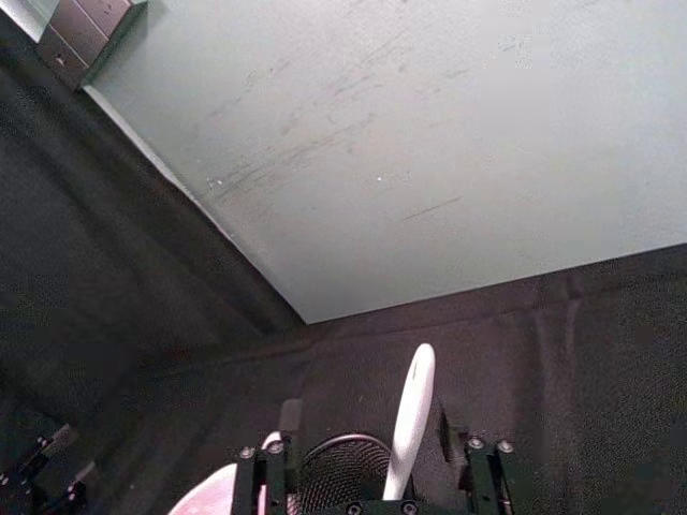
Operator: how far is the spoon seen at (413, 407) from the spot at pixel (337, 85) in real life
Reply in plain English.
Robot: About 60.3 cm apart.
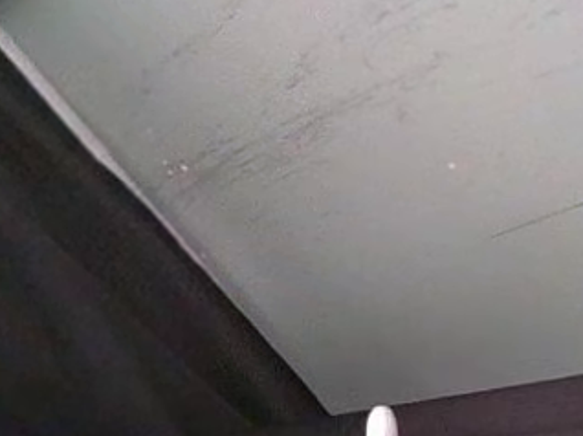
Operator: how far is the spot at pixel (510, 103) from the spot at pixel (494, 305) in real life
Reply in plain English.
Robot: About 25.2 cm apart.
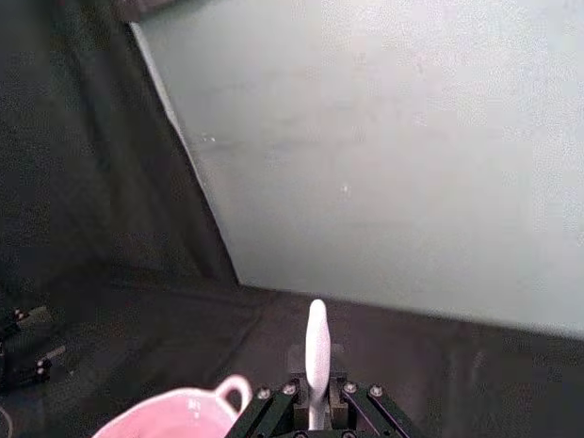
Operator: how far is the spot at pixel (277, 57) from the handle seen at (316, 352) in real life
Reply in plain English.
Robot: About 68.6 cm apart.
